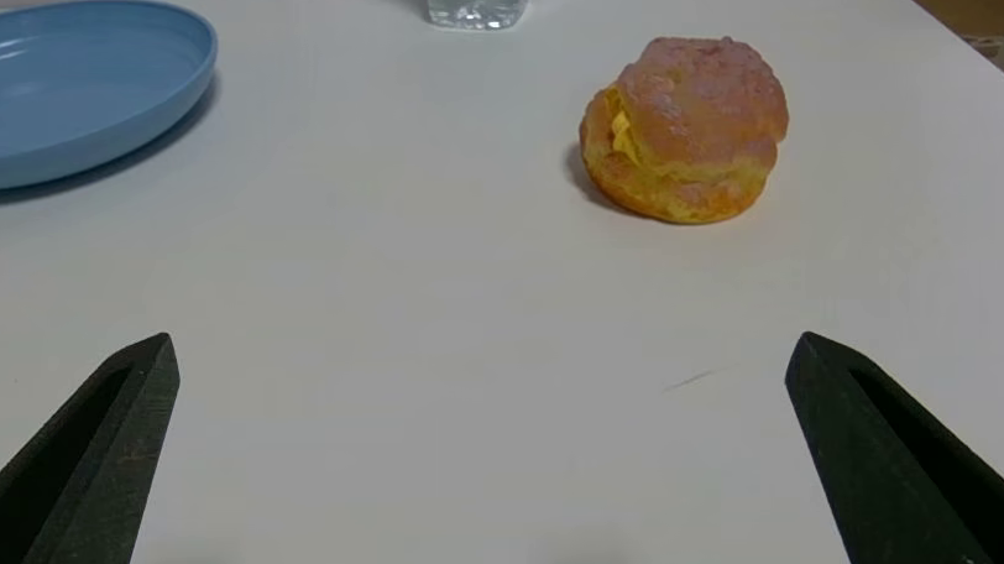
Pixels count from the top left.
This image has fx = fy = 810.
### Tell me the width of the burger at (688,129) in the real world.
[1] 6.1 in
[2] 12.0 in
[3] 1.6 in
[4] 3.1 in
4

